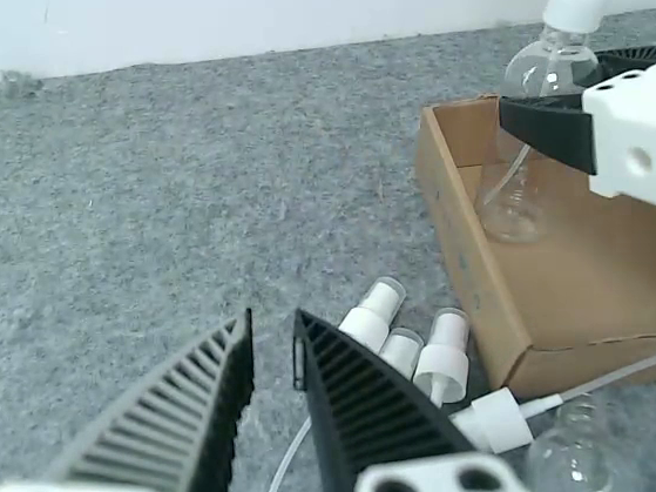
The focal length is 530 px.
Q: Say which is nearer to the lens: the spot at pixel (587,464) or the spot at pixel (421,146).
A: The spot at pixel (587,464)
Q: What's the length of the vector from the spot at pixel (421,146) to the spot at pixel (424,105)? Use centimeters.
A: Approx. 9.2 cm
Q: Find out if the spot at pixel (216,304) is farther than 73 cm from the camera
A: No
Q: Of the spot at pixel (78,9) and the spot at pixel (350,304), which one is farther from the camera?
A: The spot at pixel (78,9)
Q: Please tell me the depth of the spot at pixel (424,105) as seen from the camera. Use centimeters.
A: Approx. 43.5 cm
Q: Quick one: depth of the spot at pixel (201,375)? Use centimeters.
A: Approx. 10.1 cm
